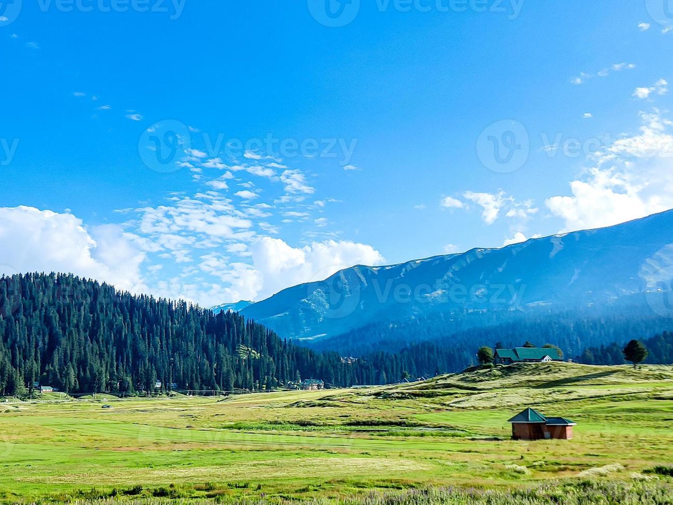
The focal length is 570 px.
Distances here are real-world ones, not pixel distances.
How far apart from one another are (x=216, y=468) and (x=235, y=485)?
859cm

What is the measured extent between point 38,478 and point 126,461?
35.0 feet

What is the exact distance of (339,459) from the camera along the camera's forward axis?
48217mm

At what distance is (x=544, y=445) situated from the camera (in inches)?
2348

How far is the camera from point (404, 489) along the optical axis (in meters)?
32.7

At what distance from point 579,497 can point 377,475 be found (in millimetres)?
13978

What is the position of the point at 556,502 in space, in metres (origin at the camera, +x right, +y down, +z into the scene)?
(10.37, 11.95, 27.80)

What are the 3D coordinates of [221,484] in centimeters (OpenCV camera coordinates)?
(-730, 1471, 3554)

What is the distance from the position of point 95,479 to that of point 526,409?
47.8 metres

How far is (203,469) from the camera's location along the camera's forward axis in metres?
42.5

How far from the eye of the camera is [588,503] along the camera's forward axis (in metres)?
27.4

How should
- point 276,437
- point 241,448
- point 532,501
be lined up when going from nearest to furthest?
point 532,501
point 241,448
point 276,437

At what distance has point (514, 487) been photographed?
3335cm

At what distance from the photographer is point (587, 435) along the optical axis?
69.8 m

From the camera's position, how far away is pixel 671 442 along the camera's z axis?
199ft

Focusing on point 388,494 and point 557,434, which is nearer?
point 388,494

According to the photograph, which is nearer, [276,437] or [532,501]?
[532,501]

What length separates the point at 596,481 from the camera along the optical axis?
34421 millimetres

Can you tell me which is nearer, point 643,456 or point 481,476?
point 481,476

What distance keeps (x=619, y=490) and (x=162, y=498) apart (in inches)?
961

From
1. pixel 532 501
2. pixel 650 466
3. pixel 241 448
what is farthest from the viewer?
pixel 241 448

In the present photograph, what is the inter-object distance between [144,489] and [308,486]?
32.1ft

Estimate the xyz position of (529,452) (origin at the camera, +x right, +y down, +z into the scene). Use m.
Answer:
(17.81, 18.74, 54.40)
